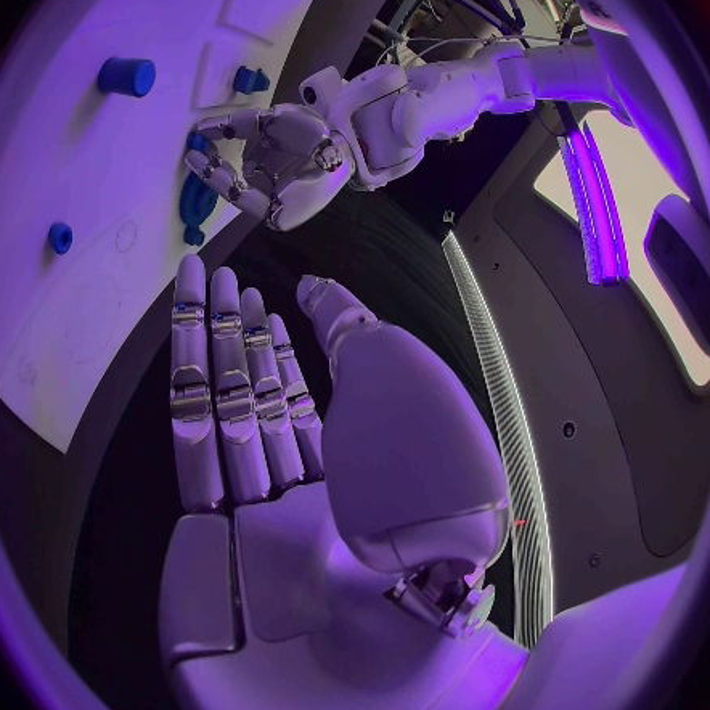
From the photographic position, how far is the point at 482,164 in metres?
2.261

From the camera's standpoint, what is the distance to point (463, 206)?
2.628 metres

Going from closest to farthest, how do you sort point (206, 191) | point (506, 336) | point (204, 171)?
point (204, 171) < point (206, 191) < point (506, 336)

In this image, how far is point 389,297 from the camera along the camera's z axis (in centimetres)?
138.9

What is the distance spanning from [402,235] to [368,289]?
1.135 meters

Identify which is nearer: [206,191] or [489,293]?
[206,191]

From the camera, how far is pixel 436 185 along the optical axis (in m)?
2.497

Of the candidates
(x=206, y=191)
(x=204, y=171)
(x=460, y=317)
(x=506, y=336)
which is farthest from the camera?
(x=460, y=317)

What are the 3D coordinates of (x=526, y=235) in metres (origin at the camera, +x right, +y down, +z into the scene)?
(1.728, -0.950, 1.654)

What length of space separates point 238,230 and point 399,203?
281.6 centimetres

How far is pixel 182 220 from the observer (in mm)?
179

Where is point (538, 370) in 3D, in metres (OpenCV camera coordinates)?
(1.396, 0.095, 1.299)

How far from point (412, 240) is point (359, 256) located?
112.8 cm

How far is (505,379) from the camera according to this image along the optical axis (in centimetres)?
157.6

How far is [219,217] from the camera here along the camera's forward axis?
265mm

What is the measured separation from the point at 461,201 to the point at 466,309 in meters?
1.415

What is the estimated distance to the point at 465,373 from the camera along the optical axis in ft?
5.196

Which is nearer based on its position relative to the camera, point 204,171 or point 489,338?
point 204,171

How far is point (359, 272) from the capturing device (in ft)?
4.293

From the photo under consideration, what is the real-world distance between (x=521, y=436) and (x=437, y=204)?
2.553m

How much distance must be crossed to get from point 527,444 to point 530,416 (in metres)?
0.161

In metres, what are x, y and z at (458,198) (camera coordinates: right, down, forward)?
(1.489, -1.771, 2.570)

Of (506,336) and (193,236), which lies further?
(506,336)
